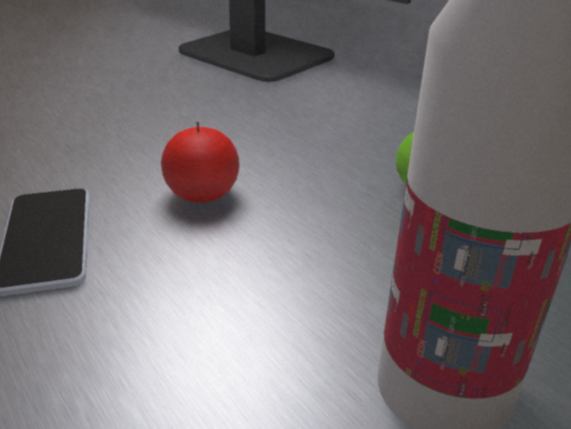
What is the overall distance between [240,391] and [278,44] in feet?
2.347

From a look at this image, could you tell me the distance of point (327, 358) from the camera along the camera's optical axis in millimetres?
417

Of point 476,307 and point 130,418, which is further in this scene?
point 130,418

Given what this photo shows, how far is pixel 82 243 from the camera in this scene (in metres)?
0.511

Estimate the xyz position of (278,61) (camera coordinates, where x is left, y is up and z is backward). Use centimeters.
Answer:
(1.1, 23.5, -91.3)

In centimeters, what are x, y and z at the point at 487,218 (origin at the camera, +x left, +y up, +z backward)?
(-9.3, -0.2, -27.7)

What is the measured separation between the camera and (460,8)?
258 millimetres

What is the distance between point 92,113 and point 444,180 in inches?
23.36

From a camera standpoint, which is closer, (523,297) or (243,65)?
(523,297)

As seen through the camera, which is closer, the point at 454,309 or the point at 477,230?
the point at 477,230

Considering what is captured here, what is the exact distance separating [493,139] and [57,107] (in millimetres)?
661

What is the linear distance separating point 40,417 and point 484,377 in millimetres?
270

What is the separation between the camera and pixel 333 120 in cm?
75.7

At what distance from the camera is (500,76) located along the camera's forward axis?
244 mm

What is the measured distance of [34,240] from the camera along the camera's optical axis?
0.513 m

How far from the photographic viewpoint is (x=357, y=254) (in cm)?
52.1

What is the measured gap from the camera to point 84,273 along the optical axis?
47.9 cm
